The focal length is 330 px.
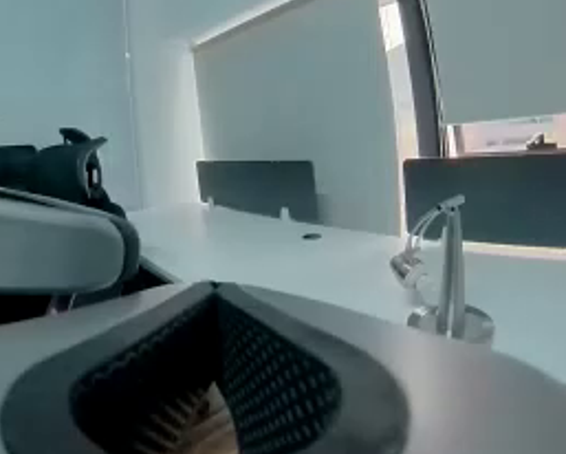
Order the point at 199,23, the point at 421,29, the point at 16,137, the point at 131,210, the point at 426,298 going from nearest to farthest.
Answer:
the point at 426,298 → the point at 421,29 → the point at 16,137 → the point at 199,23 → the point at 131,210

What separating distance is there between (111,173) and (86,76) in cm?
56.3

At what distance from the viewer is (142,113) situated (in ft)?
5.678

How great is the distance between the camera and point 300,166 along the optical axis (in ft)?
4.216

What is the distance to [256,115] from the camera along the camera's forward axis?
160.7 centimetres

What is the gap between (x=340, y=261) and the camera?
0.992 m

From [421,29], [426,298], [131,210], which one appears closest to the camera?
[426,298]

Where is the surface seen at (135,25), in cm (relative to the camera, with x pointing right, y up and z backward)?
(-85.9, 115.4, -157.0)

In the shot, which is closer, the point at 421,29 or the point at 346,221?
the point at 421,29

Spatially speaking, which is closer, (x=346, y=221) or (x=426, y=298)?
(x=426, y=298)

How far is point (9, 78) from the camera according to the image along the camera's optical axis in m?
1.180

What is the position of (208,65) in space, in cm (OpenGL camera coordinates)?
(-43.1, 94.2, -175.7)

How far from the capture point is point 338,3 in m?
1.142

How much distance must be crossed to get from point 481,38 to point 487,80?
14.2 cm

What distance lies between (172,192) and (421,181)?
4.798ft

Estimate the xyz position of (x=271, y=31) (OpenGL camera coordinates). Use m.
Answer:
(-0.030, 0.913, -1.394)

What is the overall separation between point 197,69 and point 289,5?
799mm

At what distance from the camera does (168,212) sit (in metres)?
1.731

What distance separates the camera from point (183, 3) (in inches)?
61.35

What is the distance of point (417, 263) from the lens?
0.647 m

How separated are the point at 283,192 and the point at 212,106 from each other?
81.7 cm

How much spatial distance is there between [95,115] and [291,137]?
3.534 feet

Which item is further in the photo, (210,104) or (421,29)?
(210,104)
